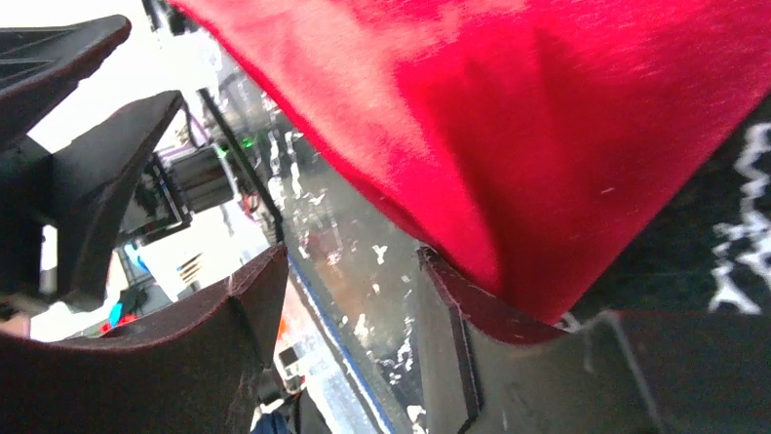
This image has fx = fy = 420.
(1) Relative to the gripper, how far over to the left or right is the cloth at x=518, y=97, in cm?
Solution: 4.0 centimetres to the right
